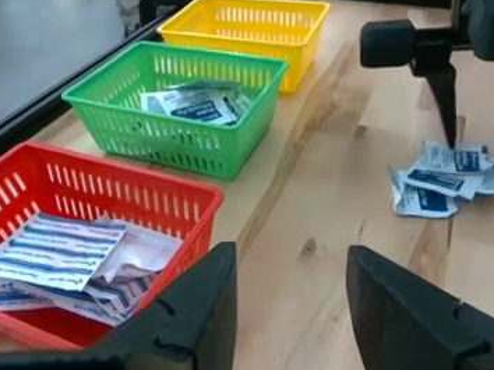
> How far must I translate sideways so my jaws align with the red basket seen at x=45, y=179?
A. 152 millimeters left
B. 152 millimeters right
A
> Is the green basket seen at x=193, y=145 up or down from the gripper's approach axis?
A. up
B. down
B
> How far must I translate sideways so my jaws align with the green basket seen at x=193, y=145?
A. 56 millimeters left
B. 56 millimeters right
A
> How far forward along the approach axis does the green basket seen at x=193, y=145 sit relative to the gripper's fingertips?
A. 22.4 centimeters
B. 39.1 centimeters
A
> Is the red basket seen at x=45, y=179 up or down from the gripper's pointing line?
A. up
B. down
B
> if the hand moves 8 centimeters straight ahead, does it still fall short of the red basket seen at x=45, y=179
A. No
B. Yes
B
